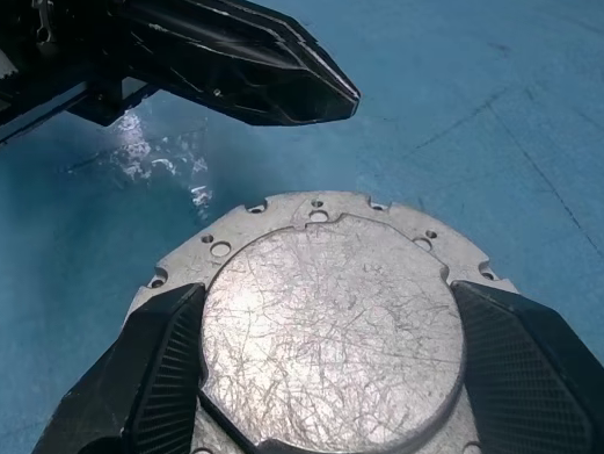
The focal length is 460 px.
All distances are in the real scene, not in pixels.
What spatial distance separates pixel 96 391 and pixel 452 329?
67 millimetres

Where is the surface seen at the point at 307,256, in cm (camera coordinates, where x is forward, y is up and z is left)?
(10.4, -0.7, -0.1)

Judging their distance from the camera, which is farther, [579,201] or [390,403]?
[579,201]

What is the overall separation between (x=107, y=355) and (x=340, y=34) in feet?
0.812

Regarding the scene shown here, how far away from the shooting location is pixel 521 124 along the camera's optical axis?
8.87 inches

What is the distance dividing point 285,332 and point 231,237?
3.1cm

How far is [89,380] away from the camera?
0.065 m

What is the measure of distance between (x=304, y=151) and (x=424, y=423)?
147 mm

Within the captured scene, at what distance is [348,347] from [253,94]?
7.7cm

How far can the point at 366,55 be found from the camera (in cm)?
25.8

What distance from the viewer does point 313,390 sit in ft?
0.274

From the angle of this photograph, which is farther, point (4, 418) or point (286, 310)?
point (4, 418)

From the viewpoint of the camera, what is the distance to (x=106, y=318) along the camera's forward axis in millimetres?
151

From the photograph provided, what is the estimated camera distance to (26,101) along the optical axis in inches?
4.53

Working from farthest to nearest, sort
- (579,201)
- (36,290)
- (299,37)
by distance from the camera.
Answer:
1. (579,201)
2. (36,290)
3. (299,37)

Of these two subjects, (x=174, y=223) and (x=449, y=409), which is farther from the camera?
(x=174, y=223)

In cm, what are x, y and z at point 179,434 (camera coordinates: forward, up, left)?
(7.5, -3.5, 2.1)

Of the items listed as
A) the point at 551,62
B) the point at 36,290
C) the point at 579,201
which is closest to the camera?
the point at 36,290

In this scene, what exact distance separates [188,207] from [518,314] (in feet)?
0.447

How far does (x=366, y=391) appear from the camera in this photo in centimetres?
8.3

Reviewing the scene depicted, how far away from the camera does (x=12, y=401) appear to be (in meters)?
0.131

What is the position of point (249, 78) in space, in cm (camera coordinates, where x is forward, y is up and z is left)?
(12.5, 4.0, 1.4)

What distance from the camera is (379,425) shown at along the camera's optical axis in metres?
0.079
